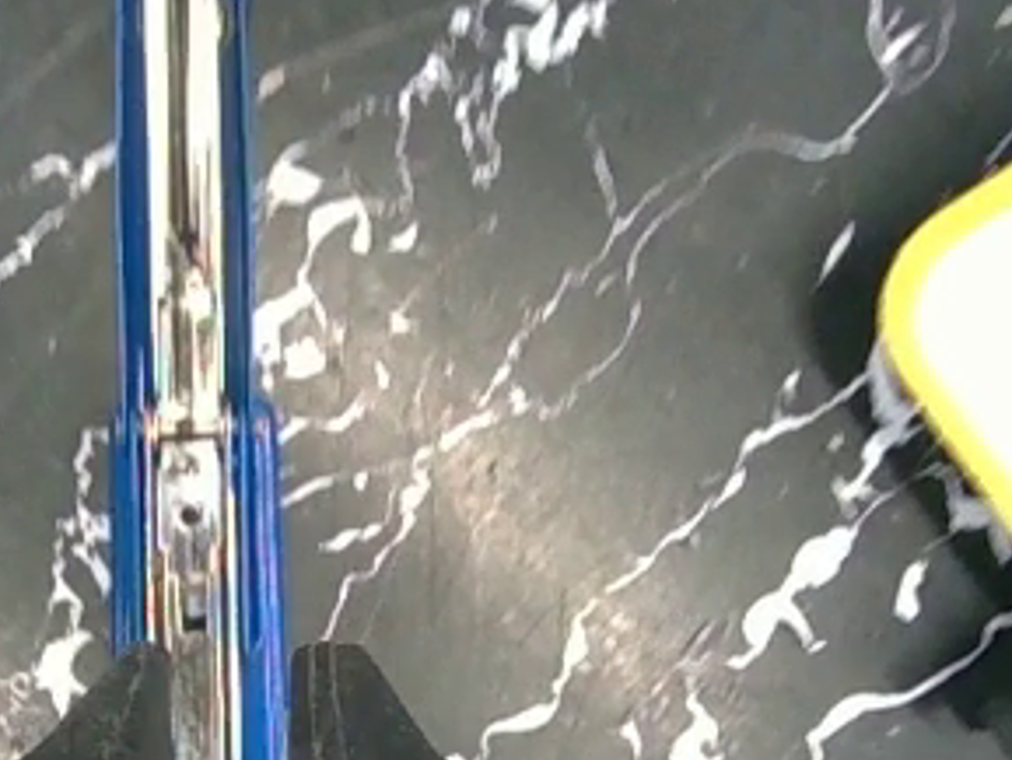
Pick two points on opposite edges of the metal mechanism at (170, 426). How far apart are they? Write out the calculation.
Physical size: about 2.3 cm
Edge pixels: (125, 428), (254, 423)
Size in the image = sqrt((254 - 125)^2 + (428 - 423)^2) = 129 px
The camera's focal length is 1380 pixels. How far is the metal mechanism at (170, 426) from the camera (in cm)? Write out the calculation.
Distance from the camera = focal length * physical size / size in the image = 1380 * 2.3 / 129 = 24.6 cm
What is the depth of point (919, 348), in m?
0.242
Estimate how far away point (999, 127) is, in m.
0.271
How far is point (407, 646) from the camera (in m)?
0.272
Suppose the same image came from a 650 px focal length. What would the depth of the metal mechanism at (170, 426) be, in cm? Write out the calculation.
Distance from the camera = focal length * physical size / size in the image = 650 * 2.3 / 129 = 11.6 cm
